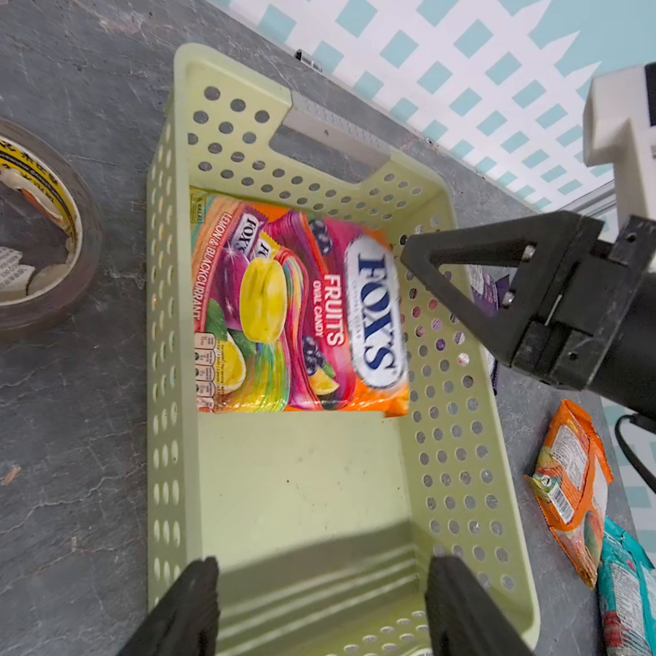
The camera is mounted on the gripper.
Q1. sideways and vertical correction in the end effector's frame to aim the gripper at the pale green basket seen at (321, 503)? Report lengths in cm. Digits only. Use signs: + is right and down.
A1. (0.3, 11.5)

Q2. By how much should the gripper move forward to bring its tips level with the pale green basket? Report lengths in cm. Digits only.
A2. 13.5

